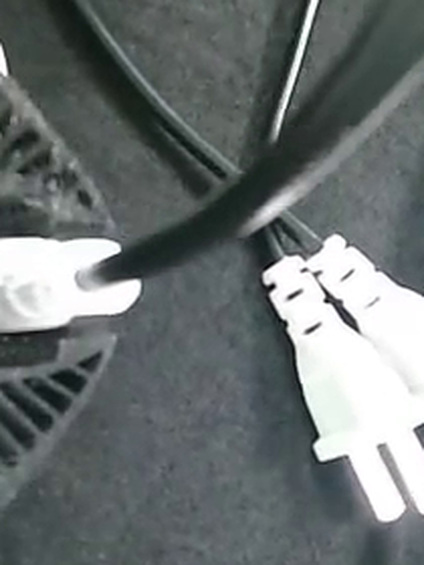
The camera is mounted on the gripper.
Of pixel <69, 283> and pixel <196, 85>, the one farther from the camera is pixel <196, 85>.
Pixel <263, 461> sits 17.2 centimeters from the camera.
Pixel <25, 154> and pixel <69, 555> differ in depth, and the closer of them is pixel <25, 154>.
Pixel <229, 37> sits 18.1 centimeters from the camera.
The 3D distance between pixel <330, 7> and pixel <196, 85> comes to 3.5 centimeters.
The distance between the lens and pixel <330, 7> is 19.1 centimeters.
